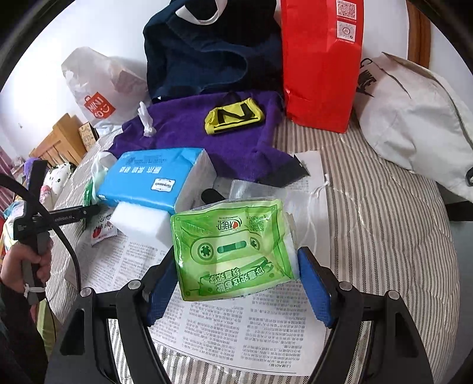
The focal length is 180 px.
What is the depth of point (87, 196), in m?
0.255
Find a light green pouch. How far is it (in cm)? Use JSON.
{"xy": [233, 248], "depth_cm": 10.2}
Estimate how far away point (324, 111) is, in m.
0.246
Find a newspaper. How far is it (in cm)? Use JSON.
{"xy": [251, 330], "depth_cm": 13.2}
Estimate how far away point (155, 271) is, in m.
0.080
